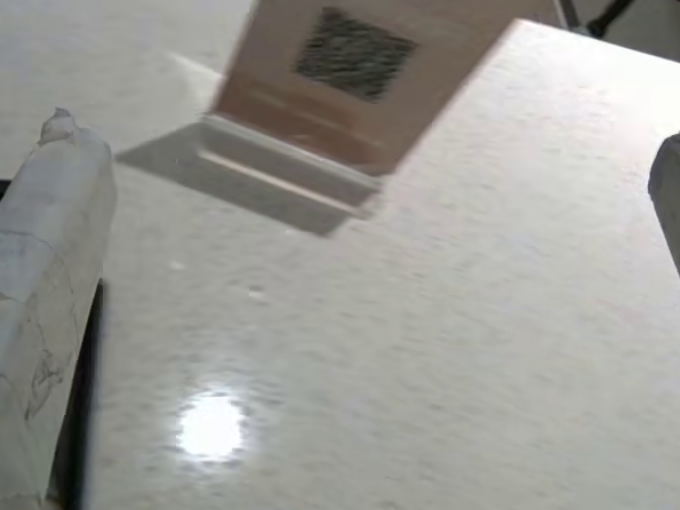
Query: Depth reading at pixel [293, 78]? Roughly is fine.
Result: The distance from the camera to pixel [293, 78] is 34 centimeters.
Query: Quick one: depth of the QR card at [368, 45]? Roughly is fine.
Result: Seen from the camera, the QR card at [368, 45] lies at a depth of 32 centimeters.
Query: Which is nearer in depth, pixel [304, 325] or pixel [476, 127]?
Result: In the comparison between pixel [304, 325] and pixel [476, 127], the closer to the camera is pixel [304, 325].
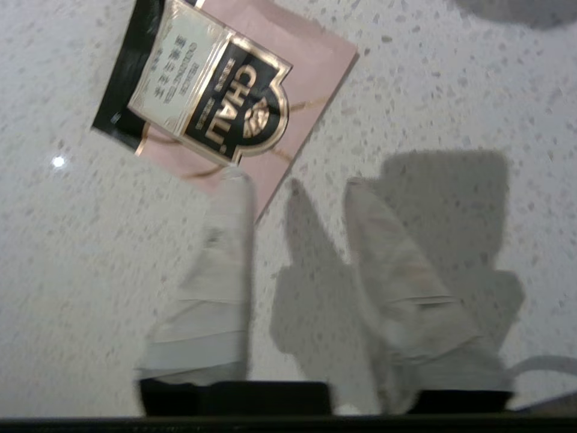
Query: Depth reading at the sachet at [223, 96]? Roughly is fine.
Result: The distance from the camera to the sachet at [223, 96] is 18 centimeters.
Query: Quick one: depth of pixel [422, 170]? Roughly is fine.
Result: Seen from the camera, pixel [422, 170] lies at a depth of 17 centimeters.
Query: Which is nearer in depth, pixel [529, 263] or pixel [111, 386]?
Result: In the comparison between pixel [529, 263] and pixel [111, 386], the closer to the camera is pixel [529, 263].
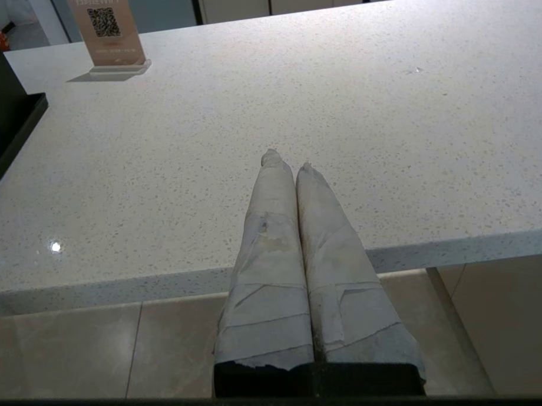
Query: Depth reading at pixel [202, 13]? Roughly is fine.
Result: The distance from the camera to pixel [202, 13] is 183 centimeters.
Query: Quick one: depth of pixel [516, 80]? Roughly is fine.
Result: Seen from the camera, pixel [516, 80] lies at a depth of 51 centimeters.
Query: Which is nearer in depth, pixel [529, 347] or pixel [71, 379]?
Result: In the comparison between pixel [529, 347] and pixel [71, 379], the closer to the camera is pixel [529, 347].
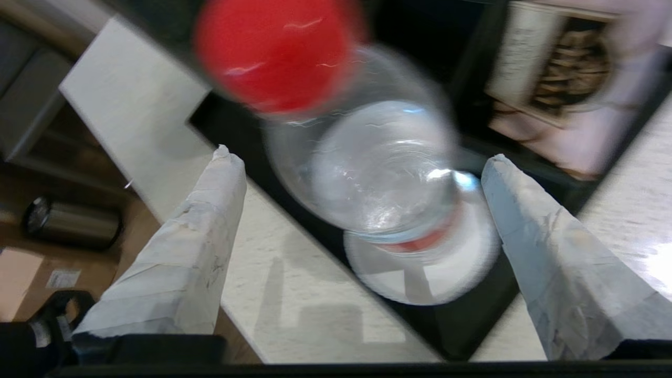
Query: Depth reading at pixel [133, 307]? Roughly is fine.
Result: The distance from the camera to pixel [133, 307] is 7 centimeters.
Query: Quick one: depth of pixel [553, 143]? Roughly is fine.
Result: Seen from the camera, pixel [553, 143] lies at a depth of 18 centimeters.
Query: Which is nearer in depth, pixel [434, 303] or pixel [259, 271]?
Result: In the comparison between pixel [434, 303] and pixel [259, 271], the closer to the camera is pixel [434, 303].
